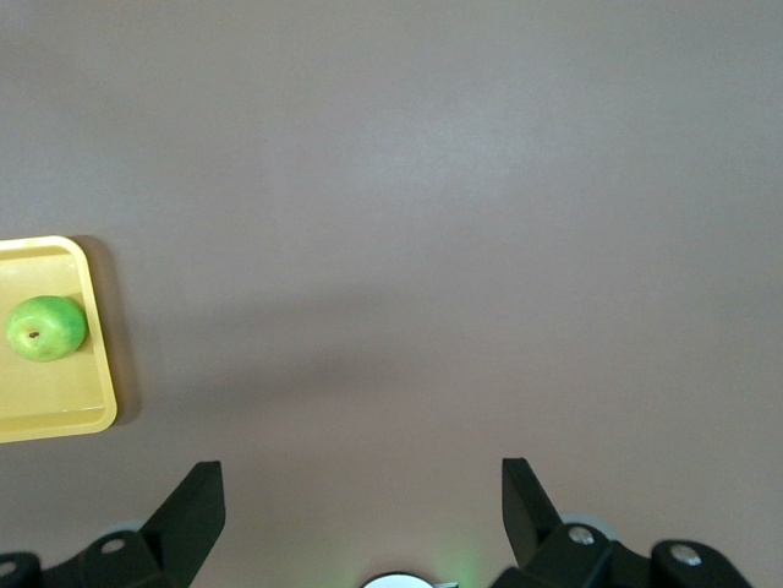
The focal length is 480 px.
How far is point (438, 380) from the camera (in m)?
0.655
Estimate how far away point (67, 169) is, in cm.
60.2
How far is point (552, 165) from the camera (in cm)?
60.8
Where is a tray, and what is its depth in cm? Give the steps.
Location: (61, 397)
Opposite edges: (58, 237), (58, 435)
Size in pixels = 435 - 237 = 198 px
Real size ~ 26.9 cm
Distance from the camera = focal length * real size / size in pixels = 480 * 26.9 / 198 = 65.2 cm
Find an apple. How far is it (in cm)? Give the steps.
Location: (47, 325)
Opposite edges: (38, 296), (54, 359)
Size in pixels = sqrt((54 - 38)**2 + (359 - 296)**2) = 65 px
Real size ~ 8.0 cm
Distance from the camera = focal length * real size / size in pixels = 480 * 8.0 / 65 = 59.1 cm
